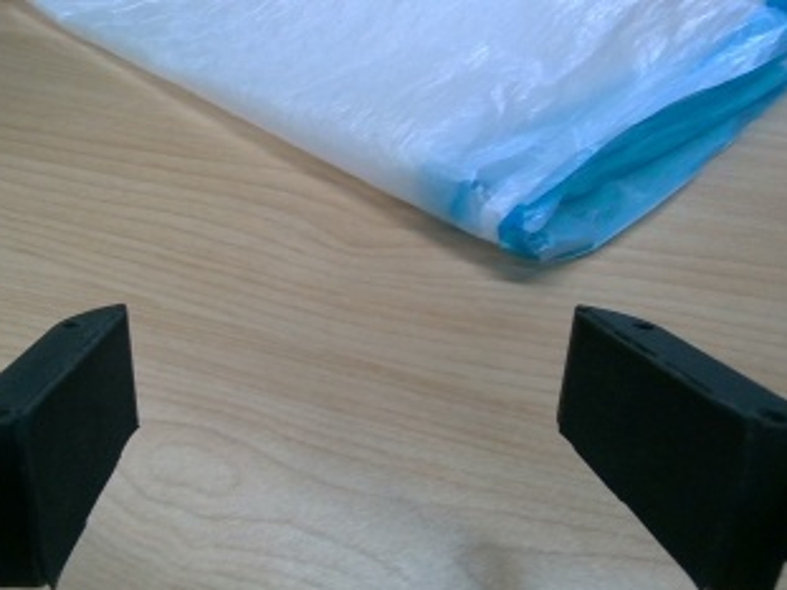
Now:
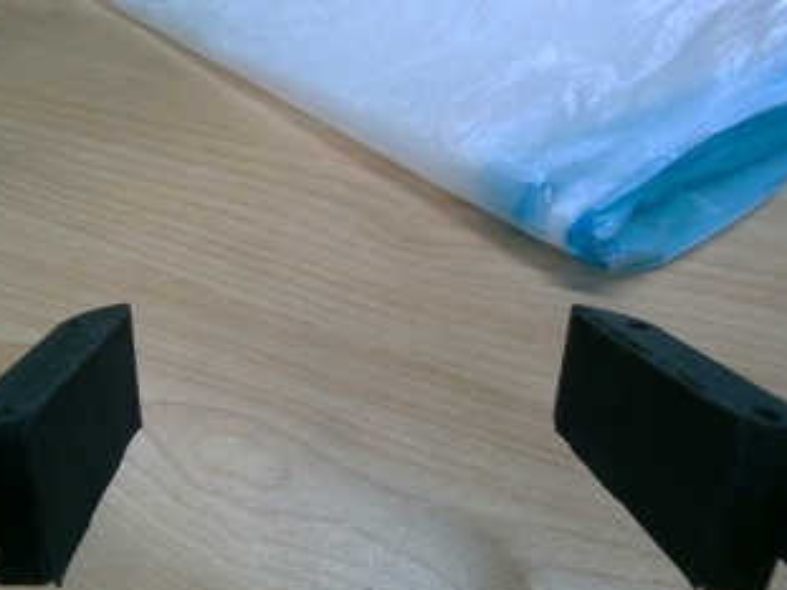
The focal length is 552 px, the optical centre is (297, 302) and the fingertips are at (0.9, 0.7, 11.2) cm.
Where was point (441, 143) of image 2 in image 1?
[379, 146]
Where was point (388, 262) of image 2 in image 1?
[333, 266]
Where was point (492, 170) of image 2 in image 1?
[427, 171]
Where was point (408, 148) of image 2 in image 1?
[349, 153]
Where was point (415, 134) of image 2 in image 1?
[354, 139]
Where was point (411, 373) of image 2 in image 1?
[356, 373]
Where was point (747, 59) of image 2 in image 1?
[663, 51]
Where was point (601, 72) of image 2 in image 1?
[528, 68]
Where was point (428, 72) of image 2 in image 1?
[365, 75]
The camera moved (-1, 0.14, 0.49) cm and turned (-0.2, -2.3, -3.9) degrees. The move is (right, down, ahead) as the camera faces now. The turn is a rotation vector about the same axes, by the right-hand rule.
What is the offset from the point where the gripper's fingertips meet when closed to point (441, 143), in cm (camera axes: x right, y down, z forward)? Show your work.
Match in image 1: (379, 146)
Lens distortion: small
Without the rotation = (379, 146) rotated by (0.2, 2.3, 3.9) degrees = (412, 150)
Shift in x = 412 − 441 = -29 px
Pixels from centre = 412 − 297 = 115 px
Depth = (focal length × move right − pixels from centre × move ahead) / shift = (552 × (-1) − 115 × 0.49) / (-29) = (-552 − 56.35) / (-29) = -608.35 / (-29) = 21.0 cm
Right of the camera = (x − centre x) × depth / focal length = (441 − 297) × 21.0 / 552 = 5.5 cm
Down from the camera = (y − centre y) × depth / focal length = (143 − 302) × 21.0 / 552 = -6.0 cm
From the fingertips = (right, down, depth) − fingertips = (5.5, -6.0, 21.0) − (0.9, 0.7, 11.2) = (4.6, -6.7, 9.8) cm
Between the fingers? no
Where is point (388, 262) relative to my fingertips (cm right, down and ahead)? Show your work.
Match in image 1: (333, 266)
Lens distortion: small
Without the rotation = (333, 266) rotated by (0.2, 2.3, 3.9) degrees = (358, 267)
Shift in x = 358 − 388 = -30 px
Pixels from centre = 358 − 297 = 61 px
Depth = (focal length × move right − pixels from centre × move ahead) / shift = (552 × (-1) − 61 × 0.49) / (-30) = (-552 − 29.89) / (-30) = -581.89 / (-30) = 19.4 cm
Right of the camera = (x − centre x) × depth / focal length = (388 − 297) × 19.4 / 552 = 3.2 cm
Down from the camera = (y − centre y) × depth / focal length = (262 − 302) × 19.4 / 552 = -1.4 cm
From the fingertips = (right, down, depth) − fingertips = (3.2, -1.4, 19.4) − (0.9, 0.7, 11.2) = (2.3, -2.1, 8.2) cm
Between the fingers? no
